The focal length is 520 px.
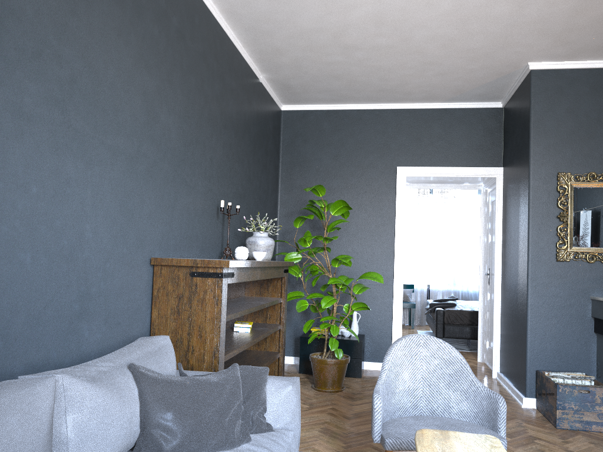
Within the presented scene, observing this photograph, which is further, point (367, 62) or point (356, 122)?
point (356, 122)

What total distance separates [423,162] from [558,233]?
1799mm

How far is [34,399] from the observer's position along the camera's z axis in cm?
151

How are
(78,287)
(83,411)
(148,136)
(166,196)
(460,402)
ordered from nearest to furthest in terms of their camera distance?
(83,411), (78,287), (460,402), (148,136), (166,196)

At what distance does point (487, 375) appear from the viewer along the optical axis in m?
5.74

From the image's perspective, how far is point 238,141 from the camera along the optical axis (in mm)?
4514

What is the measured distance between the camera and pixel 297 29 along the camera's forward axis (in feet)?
13.5

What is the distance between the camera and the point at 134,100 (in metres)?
2.69

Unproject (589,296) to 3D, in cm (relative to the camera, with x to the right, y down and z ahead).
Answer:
(245, 53, 444)

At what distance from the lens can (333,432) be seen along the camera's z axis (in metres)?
3.63

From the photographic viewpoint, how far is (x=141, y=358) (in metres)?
2.22

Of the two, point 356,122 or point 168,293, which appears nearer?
point 168,293

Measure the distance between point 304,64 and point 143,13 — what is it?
7.52ft

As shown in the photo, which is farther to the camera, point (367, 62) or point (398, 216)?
point (398, 216)

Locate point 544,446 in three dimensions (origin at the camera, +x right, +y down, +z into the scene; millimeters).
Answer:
(1631, 1421, 3498)

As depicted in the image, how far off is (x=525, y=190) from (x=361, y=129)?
6.64 feet

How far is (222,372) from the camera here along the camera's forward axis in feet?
7.58

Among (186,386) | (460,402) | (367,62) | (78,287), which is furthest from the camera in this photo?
(367,62)

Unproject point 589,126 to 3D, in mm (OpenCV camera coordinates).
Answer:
(2495, -936, 4519)

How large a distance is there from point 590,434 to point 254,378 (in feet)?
9.20

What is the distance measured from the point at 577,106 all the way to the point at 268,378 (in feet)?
12.2

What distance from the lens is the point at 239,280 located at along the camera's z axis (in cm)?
316

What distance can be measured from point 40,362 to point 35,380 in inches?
18.7
